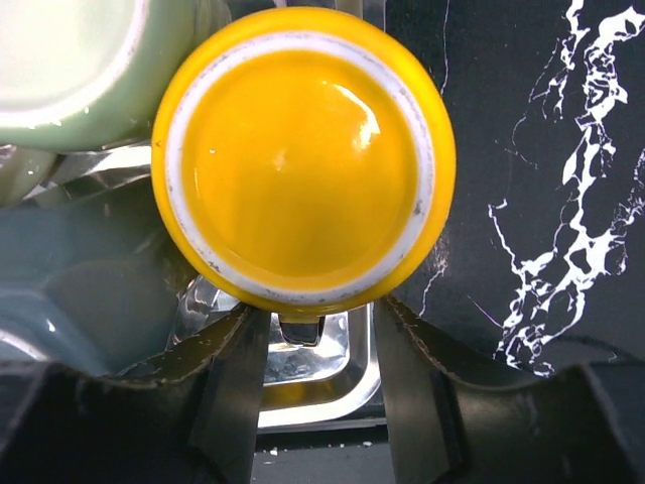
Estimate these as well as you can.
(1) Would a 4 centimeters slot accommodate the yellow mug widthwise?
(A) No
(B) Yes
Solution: A
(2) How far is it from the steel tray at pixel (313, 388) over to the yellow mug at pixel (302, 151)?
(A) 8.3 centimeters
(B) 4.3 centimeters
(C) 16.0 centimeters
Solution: C
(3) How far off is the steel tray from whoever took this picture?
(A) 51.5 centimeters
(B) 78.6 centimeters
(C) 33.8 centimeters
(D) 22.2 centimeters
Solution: D
